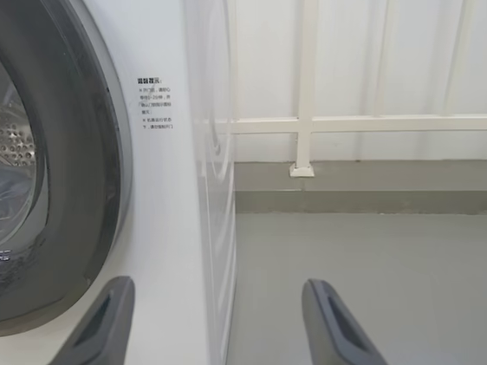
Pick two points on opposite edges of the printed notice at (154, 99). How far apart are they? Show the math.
Physical size ≈ 4.6 cm
Opposite edges: (153, 77), (156, 130)
Size in the image = √((156 − 153)² + (130 − 77)²) = 53 px
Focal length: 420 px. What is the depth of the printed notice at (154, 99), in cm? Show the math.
Depth = focal length × physical size / size in the image = 420 × 4.6 / 53 = 36.5 cm
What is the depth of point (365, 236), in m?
1.091
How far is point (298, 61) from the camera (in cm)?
112.4
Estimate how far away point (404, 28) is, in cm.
108.8
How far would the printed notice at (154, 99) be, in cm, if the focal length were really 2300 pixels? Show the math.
Depth = focal length × physical size / size in the image = 2300 × 4.6 / 53 = 199.6 cm
